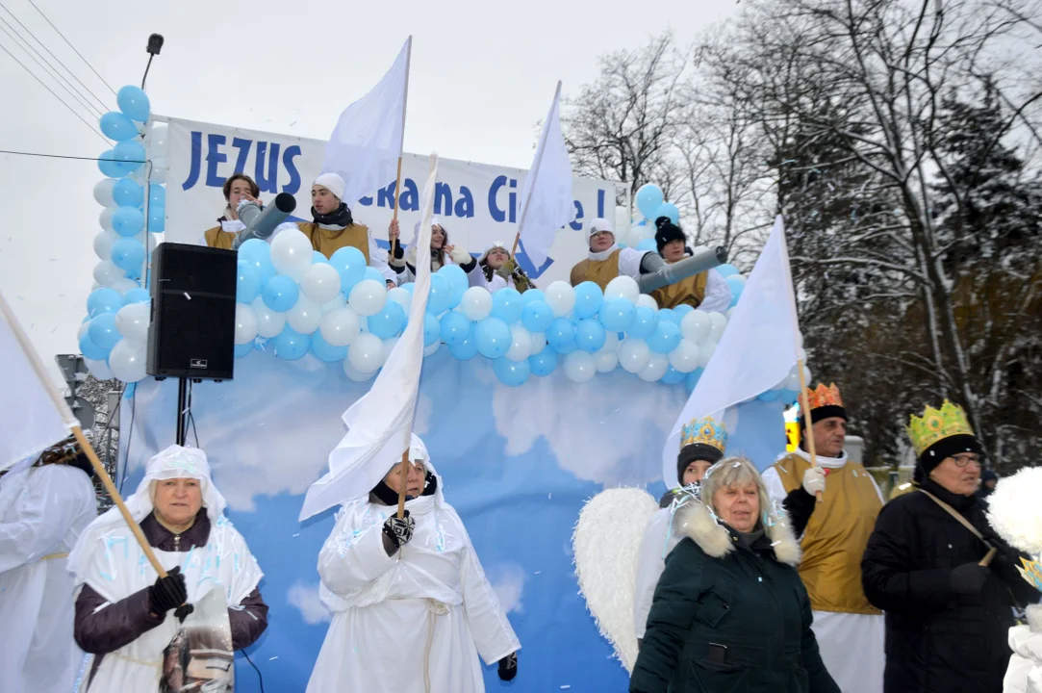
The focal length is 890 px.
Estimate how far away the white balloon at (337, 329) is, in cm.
497.7
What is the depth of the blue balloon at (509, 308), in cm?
545.7
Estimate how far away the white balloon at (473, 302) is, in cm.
533.6
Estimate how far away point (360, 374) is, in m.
5.293
